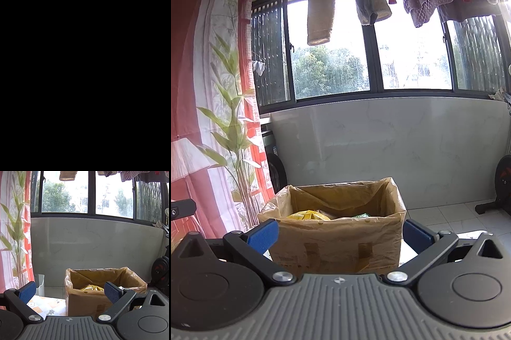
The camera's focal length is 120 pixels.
Guess how far the point at [139, 215] is from the lens. 1.80 metres, roughly.
Guess how far the floral checked cloth at [46, 305] is from the lens. 0.58 metres, roughly.
Guess how far the cardboard box at [85, 304] is from the lens. 0.37 metres, roughly.
Guess how far the point at [153, 288] is from the lens. 1.75 metres, roughly.
Guess how far the point at [72, 312] is from the lens. 0.37 metres, roughly.
